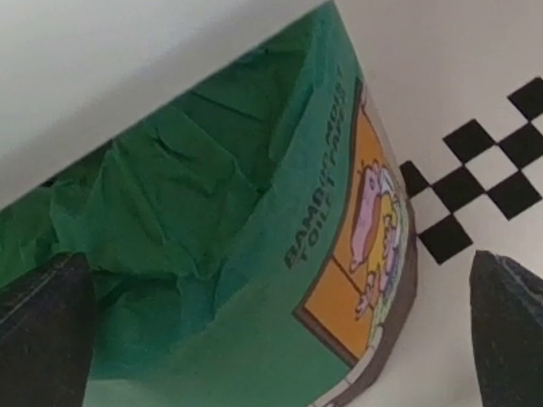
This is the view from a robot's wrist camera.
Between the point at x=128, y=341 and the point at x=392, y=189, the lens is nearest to the point at x=128, y=341.
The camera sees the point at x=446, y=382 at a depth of 23.7cm.
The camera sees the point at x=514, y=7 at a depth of 28.5cm.
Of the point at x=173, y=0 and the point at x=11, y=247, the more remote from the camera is the point at x=11, y=247.
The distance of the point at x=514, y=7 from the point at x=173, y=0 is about 22.8cm.
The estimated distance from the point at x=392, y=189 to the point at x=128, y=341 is 8.6cm.
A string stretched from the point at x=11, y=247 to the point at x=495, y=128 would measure 16.1cm.
